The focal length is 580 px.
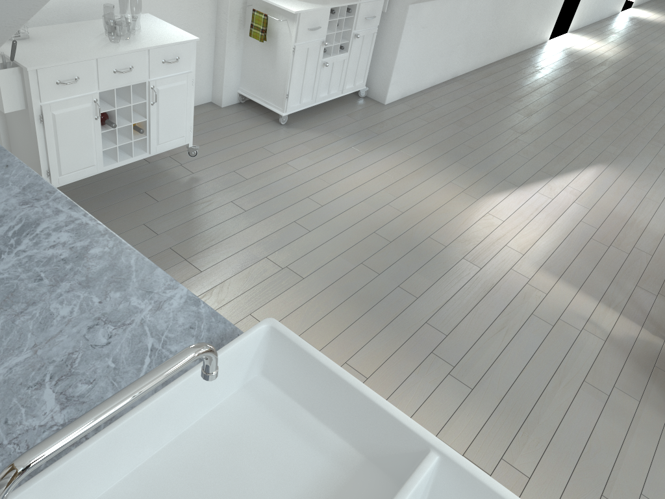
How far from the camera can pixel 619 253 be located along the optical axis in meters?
3.95

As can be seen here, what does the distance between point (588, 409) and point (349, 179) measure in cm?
214

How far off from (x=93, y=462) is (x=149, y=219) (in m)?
2.36

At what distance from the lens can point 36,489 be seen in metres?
1.02

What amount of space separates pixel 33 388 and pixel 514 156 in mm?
4421

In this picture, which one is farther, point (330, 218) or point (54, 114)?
point (330, 218)

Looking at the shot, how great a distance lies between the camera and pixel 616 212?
4436mm

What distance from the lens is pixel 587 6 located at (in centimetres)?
921

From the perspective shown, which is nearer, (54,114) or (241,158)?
(54,114)

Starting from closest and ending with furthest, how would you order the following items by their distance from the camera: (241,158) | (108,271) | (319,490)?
(319,490), (108,271), (241,158)

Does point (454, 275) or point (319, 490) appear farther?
point (454, 275)

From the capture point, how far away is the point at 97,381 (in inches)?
49.8

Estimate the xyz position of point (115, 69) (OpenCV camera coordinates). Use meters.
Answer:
(-1.12, -0.84, 2.96)

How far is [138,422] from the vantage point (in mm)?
1168

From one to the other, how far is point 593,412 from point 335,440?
1889 millimetres

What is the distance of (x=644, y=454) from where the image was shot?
2587 mm

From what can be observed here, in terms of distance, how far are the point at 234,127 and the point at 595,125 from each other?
3746 mm

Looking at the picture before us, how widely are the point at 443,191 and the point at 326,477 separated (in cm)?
317

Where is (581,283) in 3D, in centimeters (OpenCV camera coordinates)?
(155, 32, 358)

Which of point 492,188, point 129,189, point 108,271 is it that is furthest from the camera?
point 492,188

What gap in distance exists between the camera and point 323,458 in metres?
1.31

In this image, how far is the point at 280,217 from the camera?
3588 mm

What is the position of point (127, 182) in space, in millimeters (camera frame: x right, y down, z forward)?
(-1281, -308, 3598)
